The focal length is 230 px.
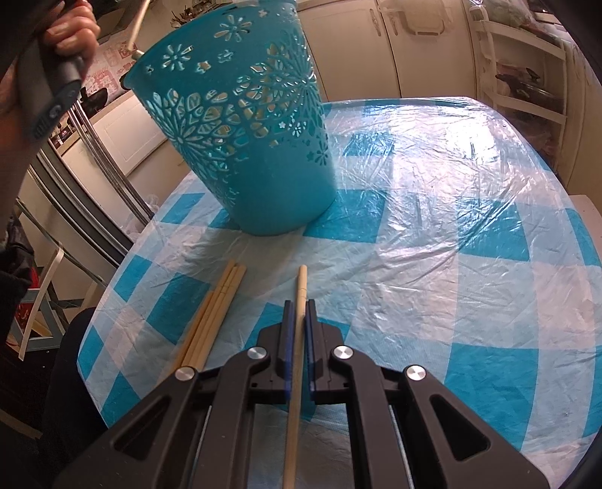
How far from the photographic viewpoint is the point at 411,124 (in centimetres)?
22.6

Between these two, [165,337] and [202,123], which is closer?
[202,123]

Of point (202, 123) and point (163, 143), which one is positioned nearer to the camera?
point (202, 123)

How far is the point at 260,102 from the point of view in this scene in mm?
102

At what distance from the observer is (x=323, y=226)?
0.17 metres

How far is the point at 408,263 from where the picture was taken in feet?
0.42

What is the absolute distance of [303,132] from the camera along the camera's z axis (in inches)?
5.11

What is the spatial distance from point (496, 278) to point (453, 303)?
1.35 inches

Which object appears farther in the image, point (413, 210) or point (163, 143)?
point (163, 143)

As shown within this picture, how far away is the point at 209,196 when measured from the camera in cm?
26.7

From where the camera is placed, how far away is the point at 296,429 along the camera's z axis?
85mm

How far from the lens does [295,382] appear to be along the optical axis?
0.10 meters

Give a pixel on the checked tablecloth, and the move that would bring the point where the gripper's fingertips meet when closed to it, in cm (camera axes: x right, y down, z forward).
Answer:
(433, 244), offset (8.2, -4.1, 0.0)

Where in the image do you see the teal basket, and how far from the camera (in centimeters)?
(244, 125), 10.8 centimeters

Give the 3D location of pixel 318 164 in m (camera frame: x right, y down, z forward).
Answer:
(0.012, -0.061, 0.153)

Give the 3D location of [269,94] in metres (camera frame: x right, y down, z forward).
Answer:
(-0.017, -0.083, 0.101)

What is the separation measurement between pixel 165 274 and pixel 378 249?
193 millimetres

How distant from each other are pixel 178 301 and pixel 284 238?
10.3 centimetres

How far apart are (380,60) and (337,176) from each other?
3.156ft
